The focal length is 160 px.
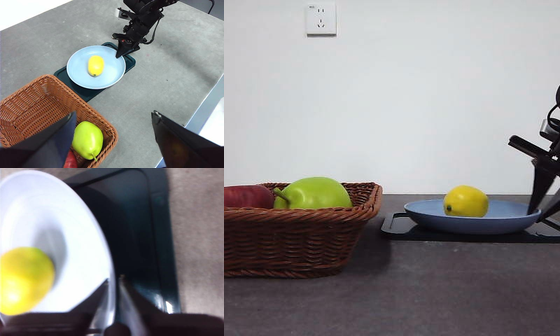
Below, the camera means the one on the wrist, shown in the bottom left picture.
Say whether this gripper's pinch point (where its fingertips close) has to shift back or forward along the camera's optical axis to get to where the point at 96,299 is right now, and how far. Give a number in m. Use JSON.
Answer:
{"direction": "back", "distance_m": 0.030}

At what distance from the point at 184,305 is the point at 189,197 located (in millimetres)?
82

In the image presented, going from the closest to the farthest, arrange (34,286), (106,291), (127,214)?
(106,291)
(127,214)
(34,286)

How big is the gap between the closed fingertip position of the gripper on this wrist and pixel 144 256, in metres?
0.035

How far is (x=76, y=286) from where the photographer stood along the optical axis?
0.169 meters

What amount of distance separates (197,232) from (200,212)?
1.4cm

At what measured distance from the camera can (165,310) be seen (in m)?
0.128

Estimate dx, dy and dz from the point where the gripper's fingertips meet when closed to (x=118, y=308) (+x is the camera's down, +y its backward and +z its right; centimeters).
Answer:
(2.5, -2.8, 0.3)

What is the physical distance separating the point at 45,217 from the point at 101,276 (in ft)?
0.300

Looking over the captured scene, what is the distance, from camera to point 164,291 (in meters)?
0.125

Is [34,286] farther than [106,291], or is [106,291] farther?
[34,286]

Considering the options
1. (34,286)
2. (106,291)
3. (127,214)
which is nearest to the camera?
(106,291)

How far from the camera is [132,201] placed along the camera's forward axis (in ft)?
0.418

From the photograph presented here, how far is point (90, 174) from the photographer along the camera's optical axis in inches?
5.48

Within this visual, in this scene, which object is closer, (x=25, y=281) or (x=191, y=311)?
(x=191, y=311)

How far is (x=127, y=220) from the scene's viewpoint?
13.2cm

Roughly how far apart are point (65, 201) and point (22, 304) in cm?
10.8

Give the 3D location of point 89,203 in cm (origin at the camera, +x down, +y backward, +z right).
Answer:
(-4.5, -14.7, -2.4)

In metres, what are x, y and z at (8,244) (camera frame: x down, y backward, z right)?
(-0.009, -0.211, -0.141)

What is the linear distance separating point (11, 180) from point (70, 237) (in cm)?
8.3

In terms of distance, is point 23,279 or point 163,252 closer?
point 163,252

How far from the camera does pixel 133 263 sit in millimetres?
136

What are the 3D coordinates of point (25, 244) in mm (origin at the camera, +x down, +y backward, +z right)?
(-8, -198, -112)

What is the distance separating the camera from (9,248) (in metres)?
0.212

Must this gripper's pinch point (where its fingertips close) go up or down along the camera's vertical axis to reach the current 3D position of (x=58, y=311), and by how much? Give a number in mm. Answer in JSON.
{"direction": "down", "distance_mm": 42}

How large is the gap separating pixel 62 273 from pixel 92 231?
65mm

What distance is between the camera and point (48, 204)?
0.164m
